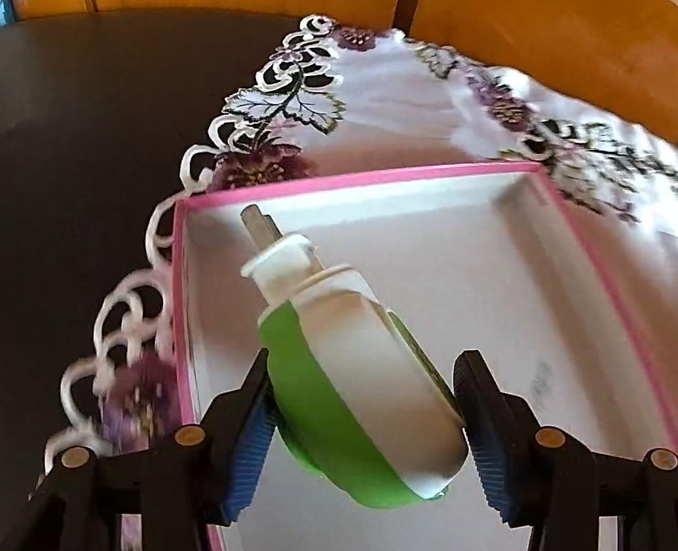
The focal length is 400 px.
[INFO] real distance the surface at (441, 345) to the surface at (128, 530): 16 cm
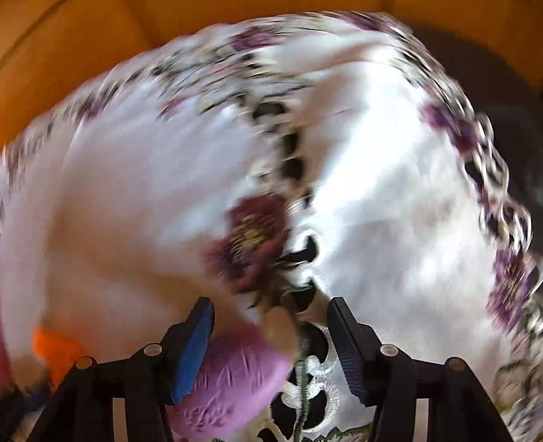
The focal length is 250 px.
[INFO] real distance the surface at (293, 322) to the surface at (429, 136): 16 cm
